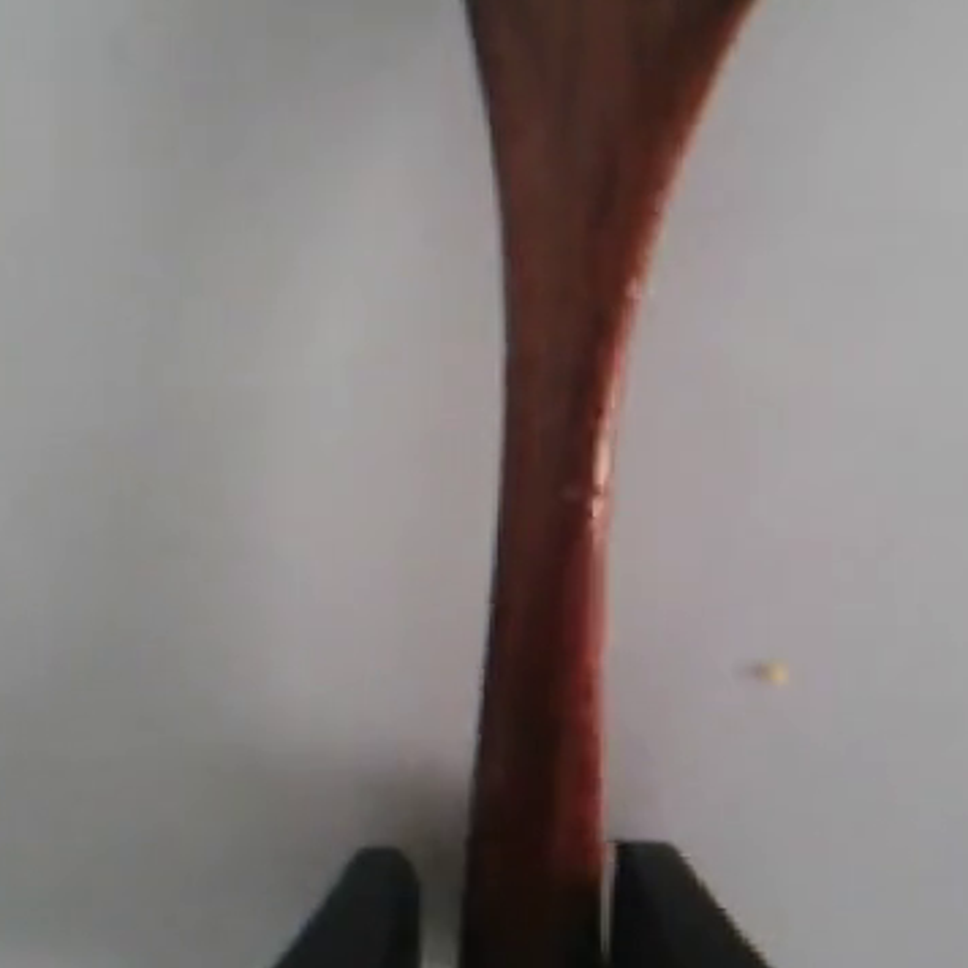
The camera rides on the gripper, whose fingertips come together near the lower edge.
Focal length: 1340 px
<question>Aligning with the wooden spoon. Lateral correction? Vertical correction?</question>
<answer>To center the wooden spoon on the tool axis, the gripper moves 0.6 centimeters right and 7.3 centimeters up.</answer>
